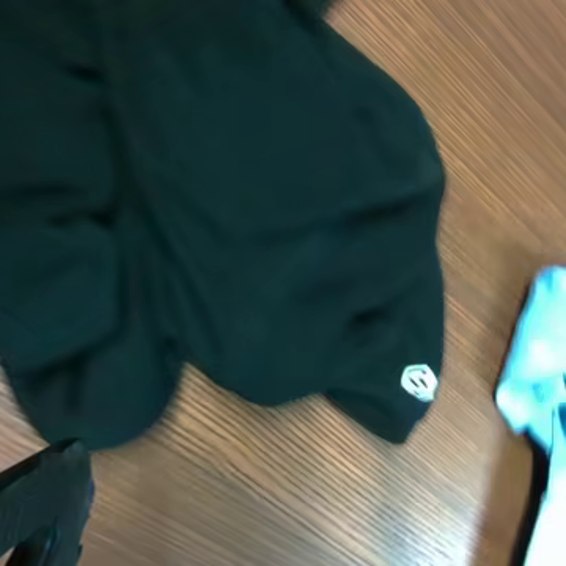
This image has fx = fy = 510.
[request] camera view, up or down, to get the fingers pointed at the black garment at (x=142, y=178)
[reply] up
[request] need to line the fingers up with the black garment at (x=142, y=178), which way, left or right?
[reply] left
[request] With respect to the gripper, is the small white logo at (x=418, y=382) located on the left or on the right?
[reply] right
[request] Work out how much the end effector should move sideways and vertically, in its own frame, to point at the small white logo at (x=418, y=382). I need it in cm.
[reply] right: 3.8, then down: 7.8
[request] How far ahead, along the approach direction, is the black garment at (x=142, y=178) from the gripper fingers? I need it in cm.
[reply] 10.4
